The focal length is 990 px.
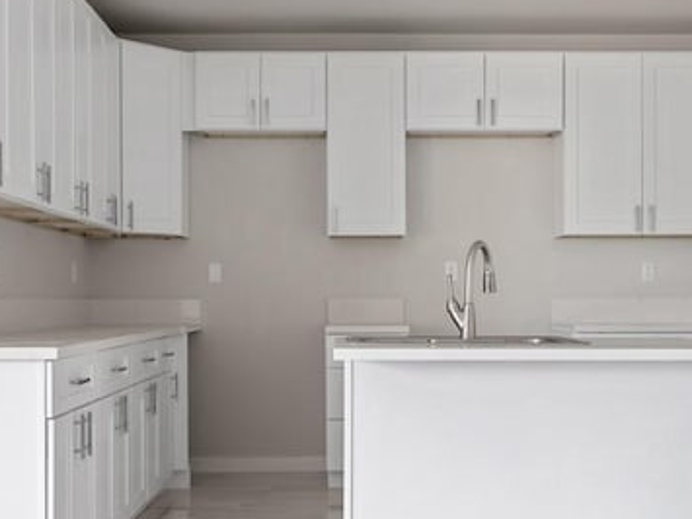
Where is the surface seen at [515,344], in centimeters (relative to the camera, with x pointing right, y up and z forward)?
(56, -28, 323)

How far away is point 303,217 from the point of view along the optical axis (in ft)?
19.3

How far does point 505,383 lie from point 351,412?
51 cm

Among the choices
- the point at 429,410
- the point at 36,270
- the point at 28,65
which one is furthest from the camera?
the point at 36,270

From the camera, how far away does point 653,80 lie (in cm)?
557

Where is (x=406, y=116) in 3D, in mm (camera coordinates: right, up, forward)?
(341, 806, 5570)

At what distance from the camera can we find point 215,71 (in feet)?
18.2

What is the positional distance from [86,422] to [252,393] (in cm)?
242

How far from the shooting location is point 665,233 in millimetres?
5547

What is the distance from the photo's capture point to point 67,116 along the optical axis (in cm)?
432

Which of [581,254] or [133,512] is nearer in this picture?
[133,512]

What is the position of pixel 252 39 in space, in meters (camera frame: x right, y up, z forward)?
(-0.55, 1.29, 5.85)

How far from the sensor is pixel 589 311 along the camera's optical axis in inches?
230

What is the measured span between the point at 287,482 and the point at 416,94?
2.29m

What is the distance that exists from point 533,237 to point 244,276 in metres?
1.74

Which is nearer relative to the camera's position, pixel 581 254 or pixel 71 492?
pixel 71 492

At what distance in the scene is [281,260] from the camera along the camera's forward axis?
5.88m

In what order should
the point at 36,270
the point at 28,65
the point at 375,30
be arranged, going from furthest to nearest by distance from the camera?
the point at 375,30
the point at 36,270
the point at 28,65

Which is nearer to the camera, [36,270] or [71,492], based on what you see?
[71,492]

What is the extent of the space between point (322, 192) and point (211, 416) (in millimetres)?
1487

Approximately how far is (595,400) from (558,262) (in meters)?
2.78

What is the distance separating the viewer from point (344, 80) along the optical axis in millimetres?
5555

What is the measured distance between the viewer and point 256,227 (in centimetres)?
588
